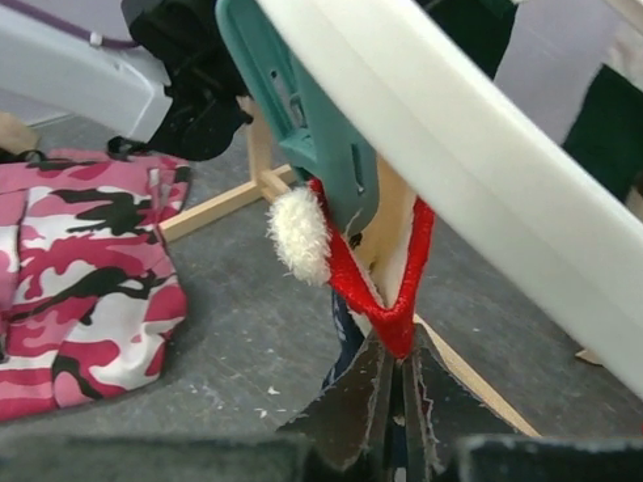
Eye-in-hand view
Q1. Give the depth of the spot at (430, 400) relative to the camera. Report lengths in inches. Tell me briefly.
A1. Seen from the camera, the spot at (430, 400) lies at a depth of 3.5 inches.

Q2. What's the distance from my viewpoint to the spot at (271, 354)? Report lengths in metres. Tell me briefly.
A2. In this image, the depth of the spot at (271, 354) is roughly 0.601 metres.

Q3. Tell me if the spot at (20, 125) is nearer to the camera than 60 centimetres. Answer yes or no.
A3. No.

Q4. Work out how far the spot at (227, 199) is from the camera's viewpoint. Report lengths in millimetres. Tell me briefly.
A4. The spot at (227, 199) sits 713 millimetres from the camera.

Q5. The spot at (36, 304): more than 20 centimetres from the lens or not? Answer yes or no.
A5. Yes.

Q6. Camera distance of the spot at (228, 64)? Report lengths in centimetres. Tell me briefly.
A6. The distance between the lens and the spot at (228, 64) is 47.3 centimetres.

